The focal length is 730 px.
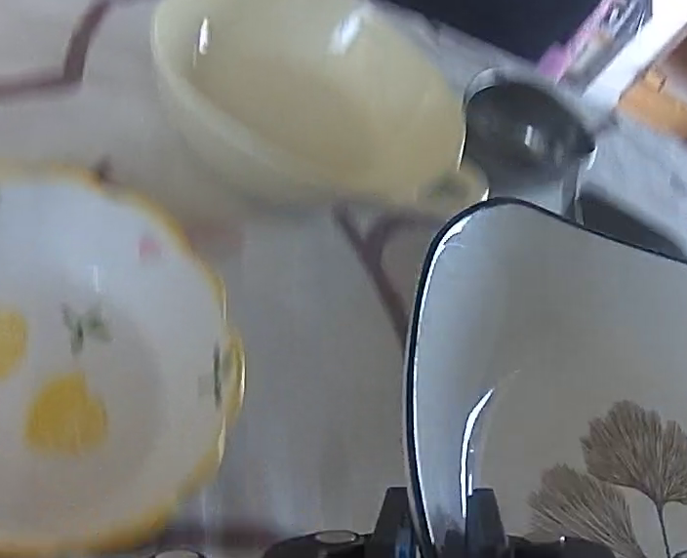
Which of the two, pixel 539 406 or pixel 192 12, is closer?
pixel 539 406

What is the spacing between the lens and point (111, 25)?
16.02 inches

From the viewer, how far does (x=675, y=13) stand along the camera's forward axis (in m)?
2.159

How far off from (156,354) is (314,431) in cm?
7.6

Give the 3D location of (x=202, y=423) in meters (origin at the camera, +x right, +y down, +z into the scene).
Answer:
(-0.051, 0.050, 0.252)

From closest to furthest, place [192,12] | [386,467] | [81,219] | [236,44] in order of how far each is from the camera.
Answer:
[81,219], [386,467], [192,12], [236,44]

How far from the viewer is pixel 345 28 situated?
0.443 m

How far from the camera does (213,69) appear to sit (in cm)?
40.9

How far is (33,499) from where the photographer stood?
0.768 ft

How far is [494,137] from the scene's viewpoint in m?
0.434

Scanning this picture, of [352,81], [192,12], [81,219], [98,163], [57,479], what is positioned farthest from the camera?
[352,81]

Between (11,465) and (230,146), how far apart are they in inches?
6.71

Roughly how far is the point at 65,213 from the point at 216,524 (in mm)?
136

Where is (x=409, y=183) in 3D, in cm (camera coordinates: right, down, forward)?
(3.3, -4.9, 37.5)

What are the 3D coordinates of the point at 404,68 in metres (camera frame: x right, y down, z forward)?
(0.035, -0.129, 0.436)

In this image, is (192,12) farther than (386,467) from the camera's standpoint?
Yes

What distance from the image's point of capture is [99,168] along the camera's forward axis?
0.343m

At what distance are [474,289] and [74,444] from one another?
16.1 cm

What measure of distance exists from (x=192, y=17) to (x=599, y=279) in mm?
278

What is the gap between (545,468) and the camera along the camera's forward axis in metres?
0.179

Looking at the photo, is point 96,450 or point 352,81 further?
point 352,81

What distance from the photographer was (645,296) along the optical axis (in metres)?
0.206

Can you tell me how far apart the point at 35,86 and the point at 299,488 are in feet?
0.810
